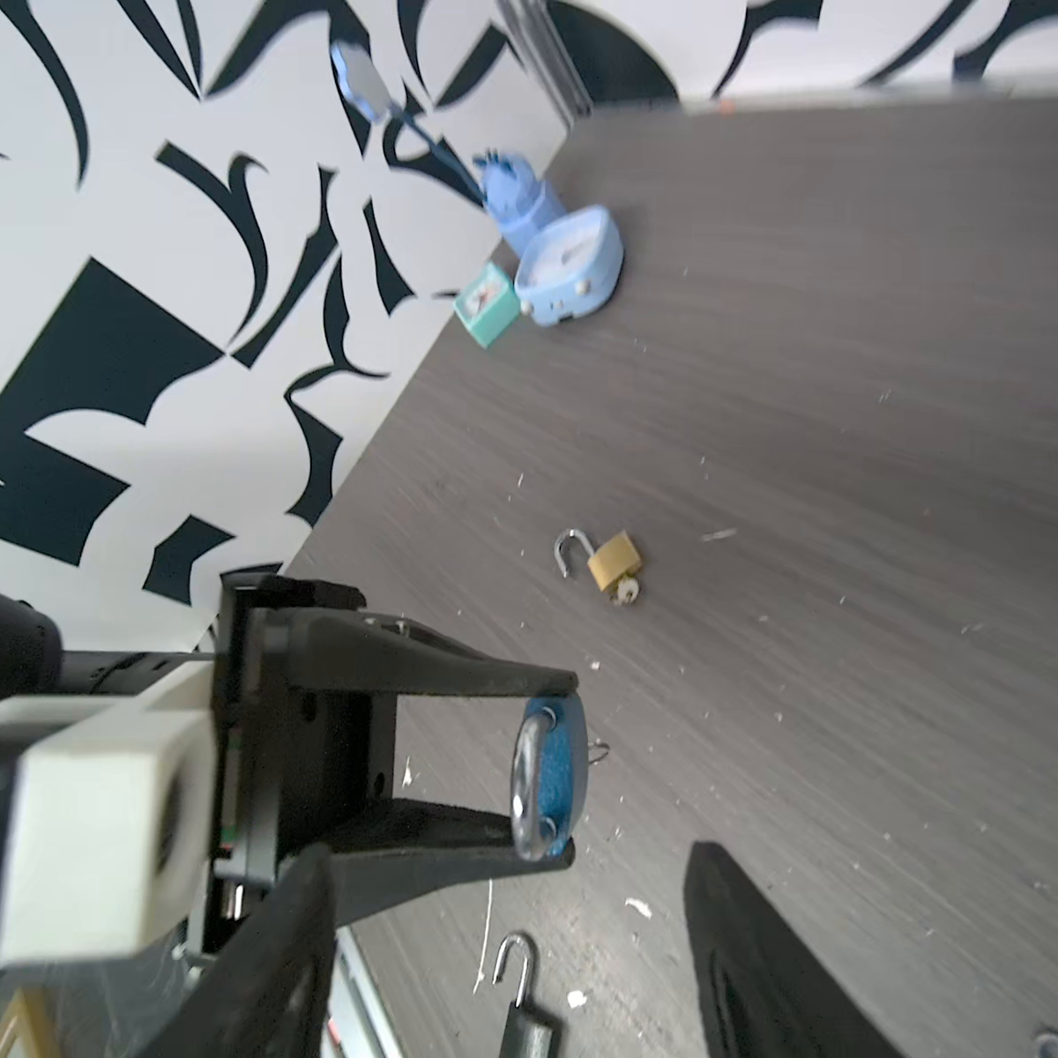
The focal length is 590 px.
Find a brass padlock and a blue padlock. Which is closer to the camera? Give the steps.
Brass padlock: at (614, 563), depth: about 41.6 cm
Blue padlock: at (548, 762), depth: about 15.7 cm
Depths: 15.7 < 41.6
Closer: blue padlock
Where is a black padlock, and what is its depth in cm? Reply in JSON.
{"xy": [543, 1026], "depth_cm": 33.0}
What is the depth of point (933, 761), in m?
0.282
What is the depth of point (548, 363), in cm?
55.6
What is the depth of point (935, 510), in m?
0.322
